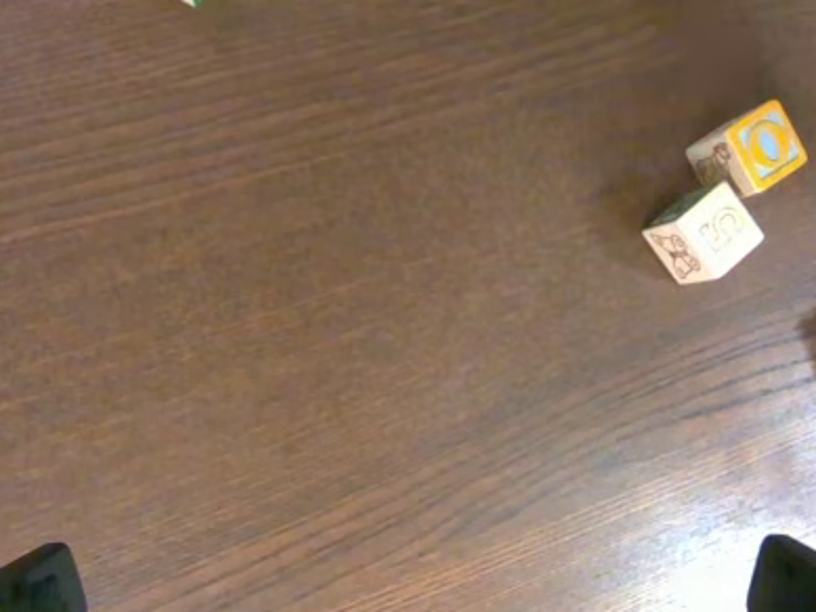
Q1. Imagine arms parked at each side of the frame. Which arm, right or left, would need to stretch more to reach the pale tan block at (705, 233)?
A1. left

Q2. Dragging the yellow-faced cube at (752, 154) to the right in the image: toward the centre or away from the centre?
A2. away from the centre

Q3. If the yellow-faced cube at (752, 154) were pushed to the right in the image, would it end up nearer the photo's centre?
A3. no

